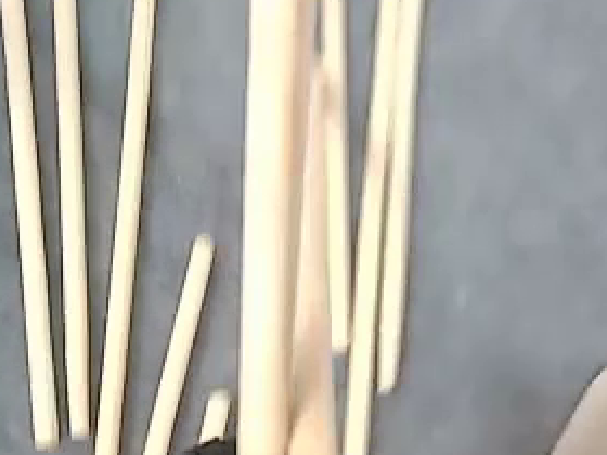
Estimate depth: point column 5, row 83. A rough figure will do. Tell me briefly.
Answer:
Close to 26 cm.
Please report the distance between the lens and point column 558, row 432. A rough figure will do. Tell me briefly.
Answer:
Roughly 26 cm.
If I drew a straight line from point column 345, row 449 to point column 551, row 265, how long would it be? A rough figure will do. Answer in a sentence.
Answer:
The distance is about 8 cm.
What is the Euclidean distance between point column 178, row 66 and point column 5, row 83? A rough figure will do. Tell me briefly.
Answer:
About 4 cm apart.
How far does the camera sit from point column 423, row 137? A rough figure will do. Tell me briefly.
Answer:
Roughly 27 cm.
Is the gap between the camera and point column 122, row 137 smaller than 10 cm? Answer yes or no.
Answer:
no
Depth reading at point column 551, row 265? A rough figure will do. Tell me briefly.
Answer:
Close to 27 cm.
